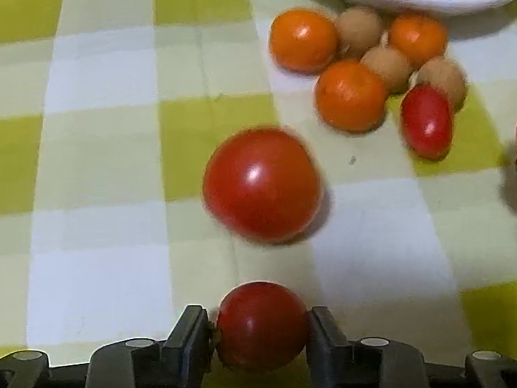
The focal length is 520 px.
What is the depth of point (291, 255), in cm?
19.6
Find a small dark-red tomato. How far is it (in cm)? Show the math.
Location: (261, 324)
Opposite edges: (260, 281), (263, 371)
Apparent span = √((263 - 260)² + (371 - 281)²) = 90 px
Actual span ≈ 2.6 cm
Depth = focal length · actual span / apparent span = 520 · 2.6 / 90 = 15.0 cm
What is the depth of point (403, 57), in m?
0.24
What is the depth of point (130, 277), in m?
0.18
